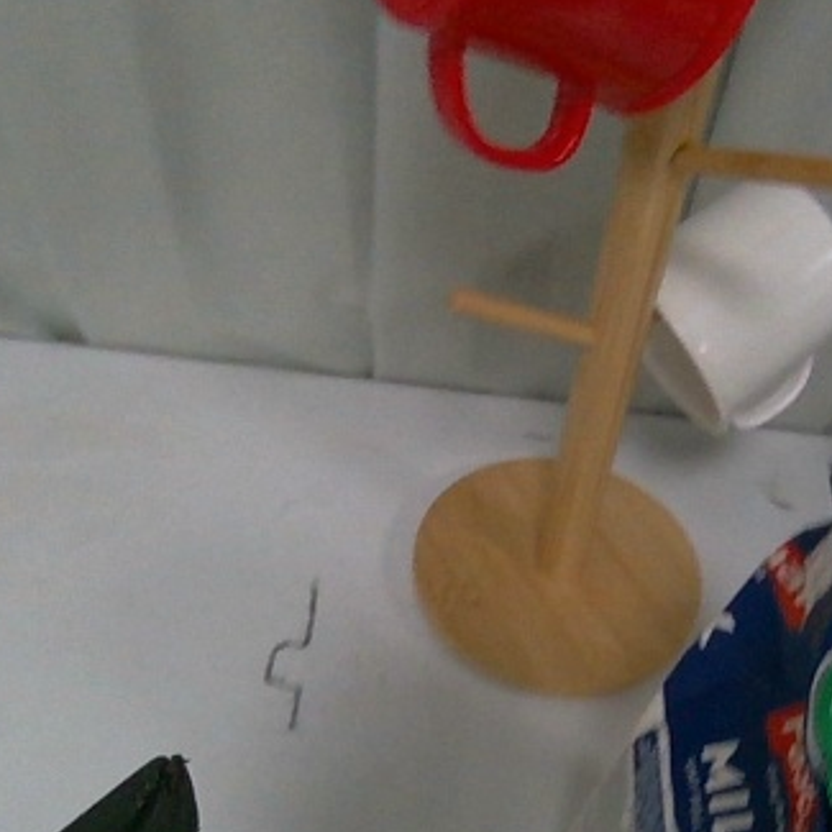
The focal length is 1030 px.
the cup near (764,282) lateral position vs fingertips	Right by 3.1in.
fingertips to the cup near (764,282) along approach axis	10.2in.
